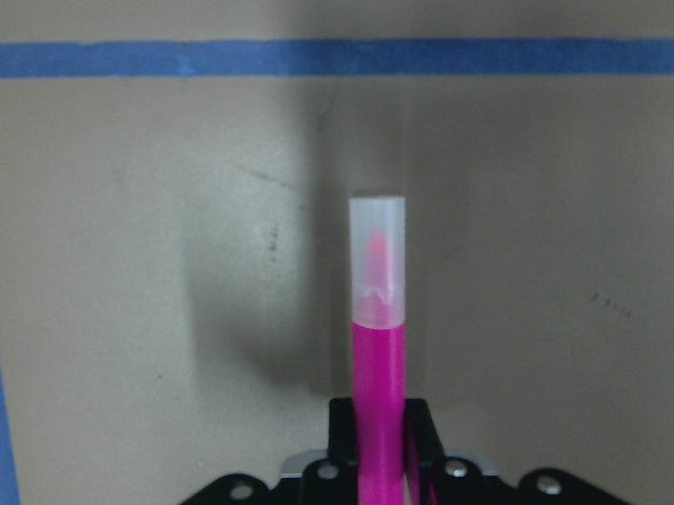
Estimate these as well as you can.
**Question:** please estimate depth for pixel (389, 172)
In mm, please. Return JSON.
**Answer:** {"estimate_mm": 149}

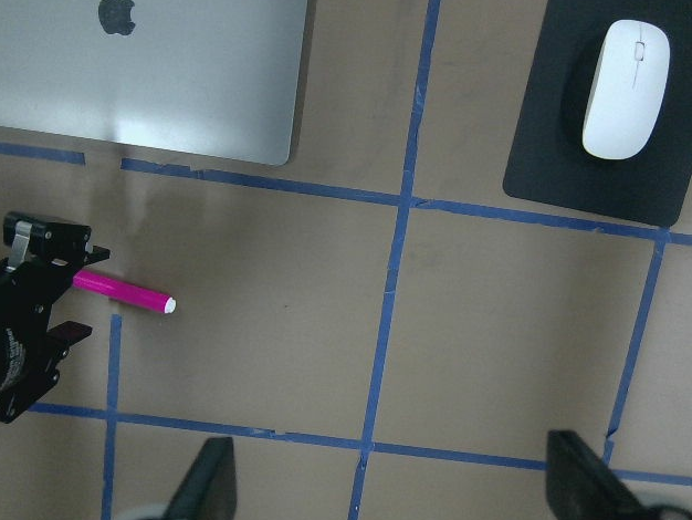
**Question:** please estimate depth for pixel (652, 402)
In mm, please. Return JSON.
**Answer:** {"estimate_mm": 498}

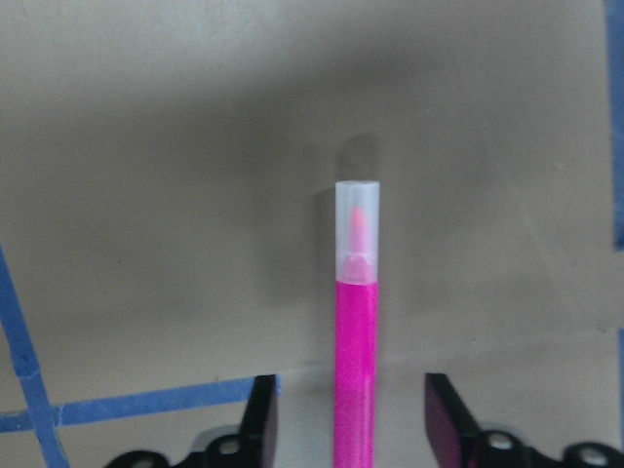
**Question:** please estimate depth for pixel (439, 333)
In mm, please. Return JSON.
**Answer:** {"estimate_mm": 180}

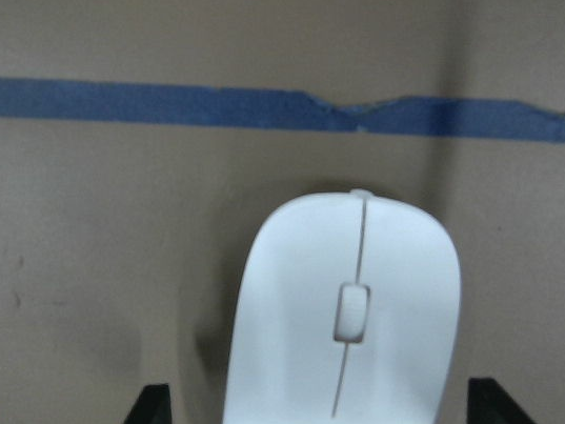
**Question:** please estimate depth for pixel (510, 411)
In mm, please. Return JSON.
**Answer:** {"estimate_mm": 122}

